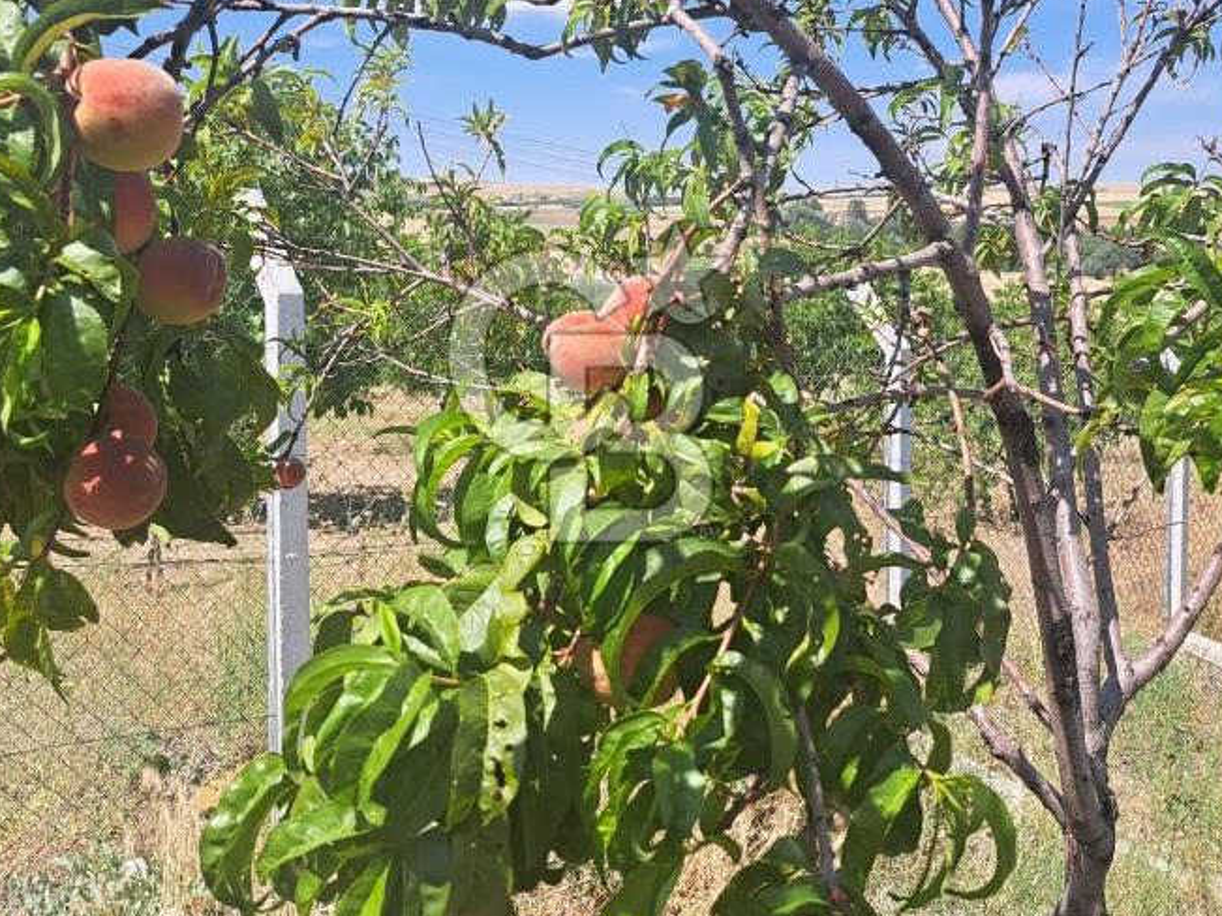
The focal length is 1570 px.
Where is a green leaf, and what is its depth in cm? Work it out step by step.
Position in the image: (488, 744)
Edge pixels: (475, 813), (504, 665)
Apparent size = √((504 - 475)² + (813 - 665)²) = 151 px
Actual size ≈ 8.5 cm
Distance = focal length × actual size / apparent size = 1570 × 8.5 / 151 = 88.4 cm
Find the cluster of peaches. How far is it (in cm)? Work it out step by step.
Position in the image: (164, 276)
Edge pixels: (130, 528), (141, 62)
Apparent size = √((141 - 130)² + (528 - 62)²) = 466 px
Actual size ≈ 33.7 cm
Distance = focal length × actual size / apparent size = 1570 × 33.7 / 466 = 113.5 cm
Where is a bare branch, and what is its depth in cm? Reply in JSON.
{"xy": [1177, 627], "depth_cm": 198.5}
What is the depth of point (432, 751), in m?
0.903
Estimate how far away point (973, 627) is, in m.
1.221
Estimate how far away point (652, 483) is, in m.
0.987
